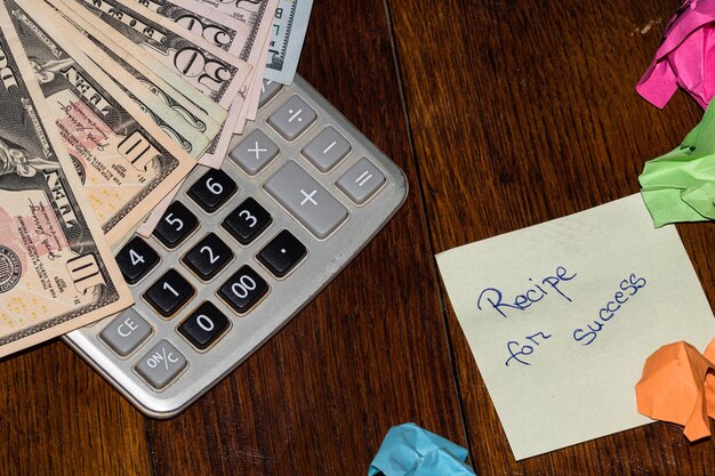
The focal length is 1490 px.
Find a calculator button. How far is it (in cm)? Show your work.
Location: (306, 200)
Opposite edges: (275, 172), (337, 226)
Span in pixels = sqrt((337 - 275)^2 + (226 - 172)^2) = 82 px
Physical span: about 2.9 cm
Depth = focal length * physical span / span in pixels = 1490 * 2.9 / 82 = 52.7 cm
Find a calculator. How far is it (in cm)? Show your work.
Location: (241, 251)
Opposite edges: (118, 388), (354, 128)
Span in pixels = sqrt((354 - 118)^2 + (388 - 128)^2) = 351 px
Physical span: about 12.2 cm
Depth = focal length * physical span / span in pixels = 1490 * 12.2 / 351 = 51.8 cm
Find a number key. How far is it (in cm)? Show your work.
Location: (169, 293)
Opposite edges: (151, 305), (187, 281)
Span in pixels = sqrt((187 - 151)^2 + (305 - 281)^2) = 43 px
Physical span: about 1.5 cm
Depth = focal length * physical span / span in pixels = 1490 * 1.5 / 43 = 52.0 cm
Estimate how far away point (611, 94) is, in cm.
54.8
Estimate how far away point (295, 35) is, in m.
0.55
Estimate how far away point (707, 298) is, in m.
0.53
